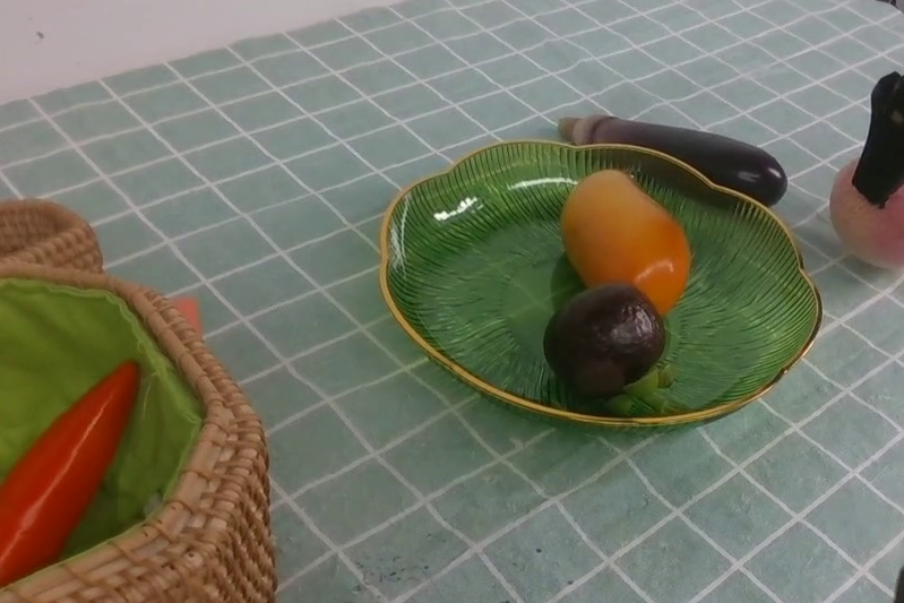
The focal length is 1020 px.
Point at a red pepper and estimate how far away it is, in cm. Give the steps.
Pixel: (18, 534)
Opposite edges: (0, 486), (67, 539)
Apparent size = √((67 − 0)² + (539 − 486)²) = 85 px
True size ≈ 2.9 cm
Depth = focal length × true size ÷ apparent size = 1020 × 2.9 ÷ 85 = 34.8 cm
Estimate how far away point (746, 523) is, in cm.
48.0
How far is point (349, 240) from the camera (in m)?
0.592
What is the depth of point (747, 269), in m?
0.591
